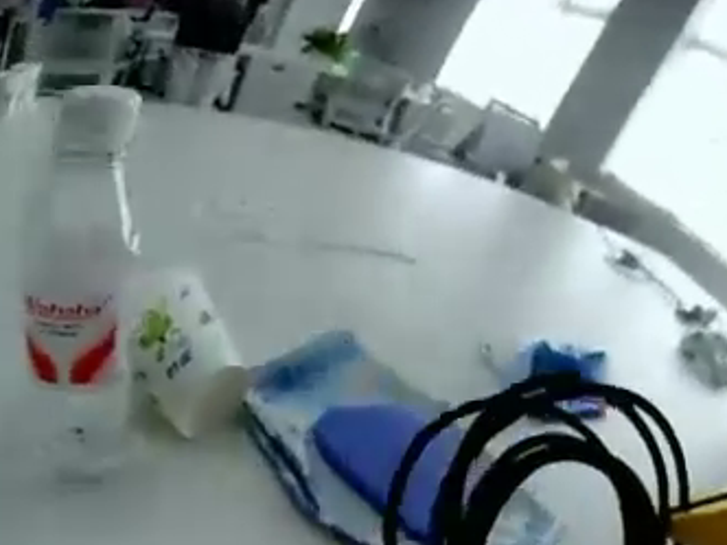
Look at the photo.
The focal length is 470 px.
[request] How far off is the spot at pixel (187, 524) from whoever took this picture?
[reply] About 19.4cm.
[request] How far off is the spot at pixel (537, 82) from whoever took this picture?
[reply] About 333.9cm.
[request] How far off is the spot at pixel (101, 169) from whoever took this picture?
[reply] About 15.1cm.
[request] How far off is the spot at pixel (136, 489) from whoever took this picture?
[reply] About 20.1cm.
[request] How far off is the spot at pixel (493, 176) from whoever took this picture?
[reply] About 205.3cm.
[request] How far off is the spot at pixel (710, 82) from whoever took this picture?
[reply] About 198.6cm.
